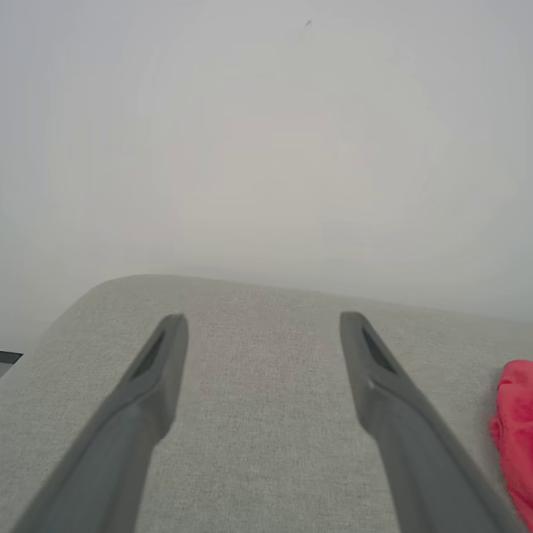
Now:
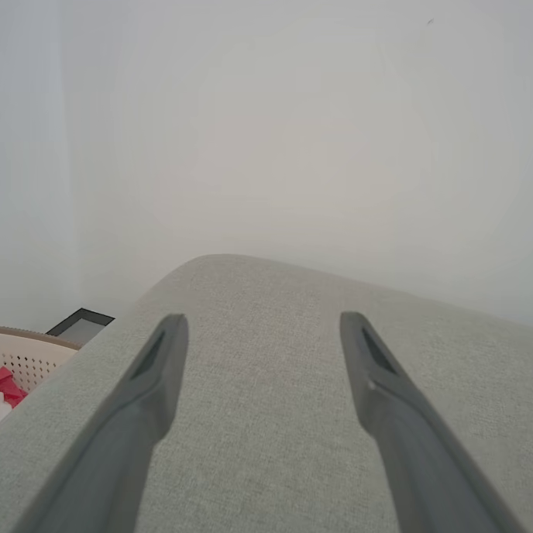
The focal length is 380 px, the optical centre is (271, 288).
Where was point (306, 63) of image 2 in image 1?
[192, 70]
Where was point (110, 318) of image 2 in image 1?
[17, 355]
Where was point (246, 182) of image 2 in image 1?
[148, 196]
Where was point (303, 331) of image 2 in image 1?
[215, 354]
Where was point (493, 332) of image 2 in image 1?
[402, 323]
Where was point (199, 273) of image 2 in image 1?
[102, 303]
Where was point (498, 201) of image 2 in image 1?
[395, 193]
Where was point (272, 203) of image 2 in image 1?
[178, 215]
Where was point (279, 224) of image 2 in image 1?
[189, 236]
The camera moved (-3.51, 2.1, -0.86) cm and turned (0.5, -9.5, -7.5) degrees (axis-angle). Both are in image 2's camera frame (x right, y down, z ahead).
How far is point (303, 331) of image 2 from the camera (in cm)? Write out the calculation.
Same point in image 1: (215, 354)
Lens distortion: small
Corrected for the turn = (215, 354) rotated by (-0.5, 9.5, 7.5) degrees = (270, 353)
Shift in x = 270 - 303 = -33 px
Pixels from centre = 270 - 271 = -1 px
Depth = (focal length * move right - pixels from centre * move ahead) / shift = (380 * (-3.51) - (-1) * (-0.86)) / (-33) = (-1333.8 - 0.86) / (-33) = -1334.66 / (-33) = 40.4 cm
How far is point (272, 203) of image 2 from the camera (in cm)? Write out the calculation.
Same point in image 1: (178, 215)
Lens distortion: small
Corrected for the turn = (178, 215) rotated by (-0.5, 9.5, 7.5) degrees = (252, 213)
Shift in x = 252 - 272 = -20 px
Pixels from centre = 252 - 271 = -19 px
Depth = (focal length * move right - pixels from centre * move ahead) / shift = (380 * (-3.51) - (-19) * (-0.86)) / (-20) = (-1333.8 - 16.34) / (-20) = -1350.14 / (-20) = 67.5 cm
